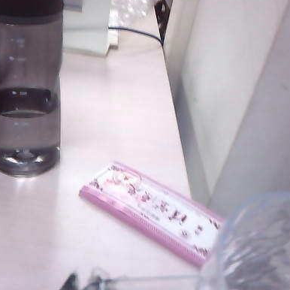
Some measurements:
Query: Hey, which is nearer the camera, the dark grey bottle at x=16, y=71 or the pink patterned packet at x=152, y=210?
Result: The dark grey bottle.
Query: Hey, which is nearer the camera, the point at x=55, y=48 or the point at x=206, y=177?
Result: The point at x=55, y=48.
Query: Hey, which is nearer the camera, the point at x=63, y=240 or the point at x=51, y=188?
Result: The point at x=63, y=240.
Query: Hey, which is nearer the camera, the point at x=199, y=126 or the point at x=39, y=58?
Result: The point at x=39, y=58.
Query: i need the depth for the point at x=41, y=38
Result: 25.4 cm.
